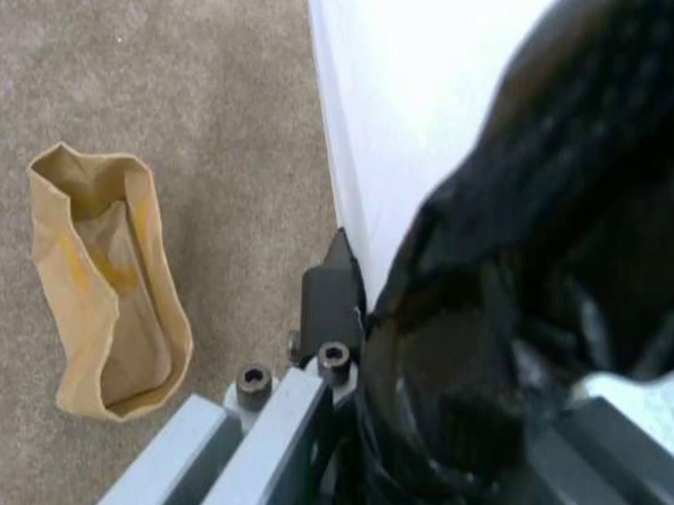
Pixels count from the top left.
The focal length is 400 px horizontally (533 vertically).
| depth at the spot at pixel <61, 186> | 0.307 m |
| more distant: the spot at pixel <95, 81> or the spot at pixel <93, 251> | the spot at pixel <95, 81> |
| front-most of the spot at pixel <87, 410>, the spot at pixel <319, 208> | the spot at pixel <87, 410> |
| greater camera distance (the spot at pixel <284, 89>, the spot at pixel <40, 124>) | the spot at pixel <284, 89> |
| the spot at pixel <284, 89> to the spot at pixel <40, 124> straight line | 0.259 m |
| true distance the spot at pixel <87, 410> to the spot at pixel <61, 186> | 0.136 m |
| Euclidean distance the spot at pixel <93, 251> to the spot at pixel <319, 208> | 0.232 m |
